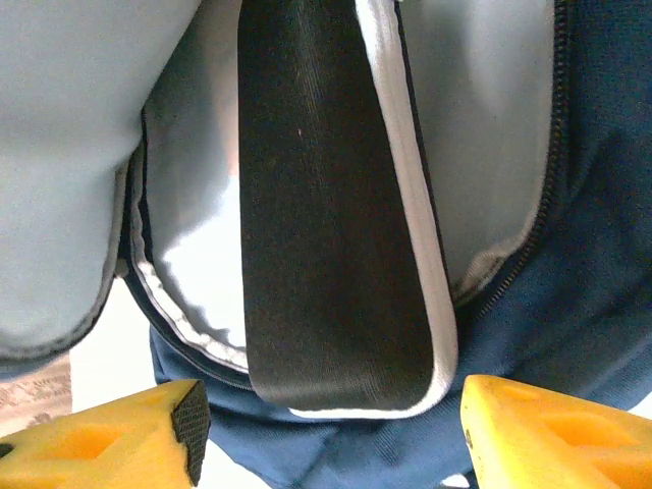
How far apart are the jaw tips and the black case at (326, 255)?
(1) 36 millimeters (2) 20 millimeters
(1)

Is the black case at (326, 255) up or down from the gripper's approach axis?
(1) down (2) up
(2)

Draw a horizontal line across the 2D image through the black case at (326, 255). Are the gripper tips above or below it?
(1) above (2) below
(2)

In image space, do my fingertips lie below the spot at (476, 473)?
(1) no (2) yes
(1)

